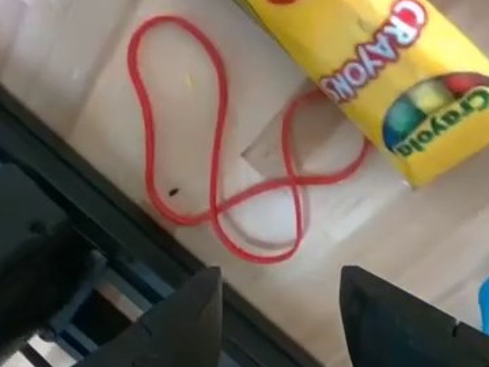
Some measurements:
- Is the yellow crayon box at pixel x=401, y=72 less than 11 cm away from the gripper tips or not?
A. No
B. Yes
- B. Yes
